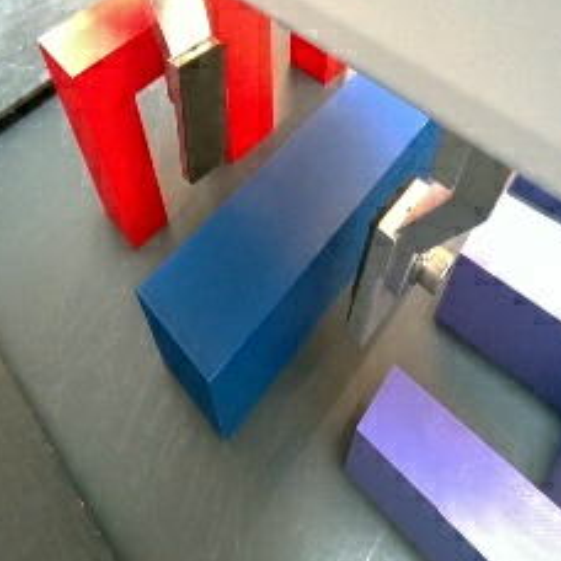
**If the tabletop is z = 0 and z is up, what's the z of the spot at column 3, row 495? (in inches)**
1.0

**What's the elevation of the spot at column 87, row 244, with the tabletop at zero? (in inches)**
0.0

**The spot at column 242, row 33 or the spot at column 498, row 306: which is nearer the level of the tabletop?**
spot at column 498, row 306

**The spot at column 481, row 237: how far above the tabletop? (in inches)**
1.2

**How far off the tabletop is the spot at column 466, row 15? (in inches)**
4.2

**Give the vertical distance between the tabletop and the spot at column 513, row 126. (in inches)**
3.9

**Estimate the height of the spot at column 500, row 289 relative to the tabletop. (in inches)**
1.1

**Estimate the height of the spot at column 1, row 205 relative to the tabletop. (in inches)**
0.0

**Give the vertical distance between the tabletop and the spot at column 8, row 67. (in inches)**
0.7

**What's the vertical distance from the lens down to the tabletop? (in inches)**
5.3

